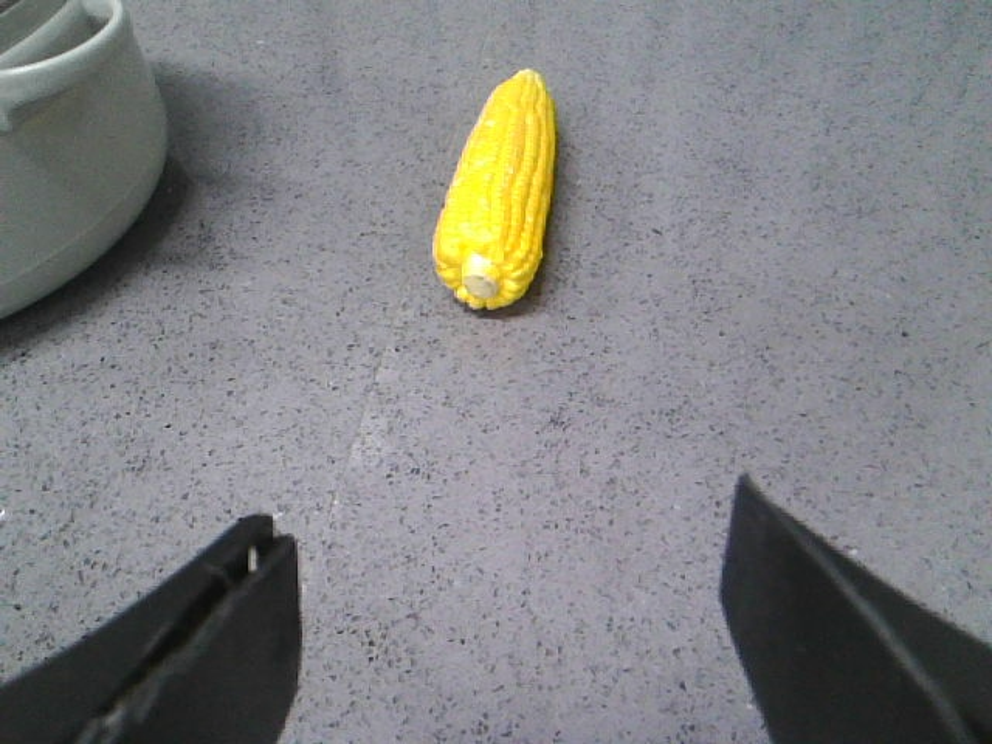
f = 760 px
I'd like the distance from the camera to the yellow corn. Use mm. Roughly is fine.
342mm.
Would you mind estimating how wide the yellow corn is? Use mm. Roughly is fine.
49mm.
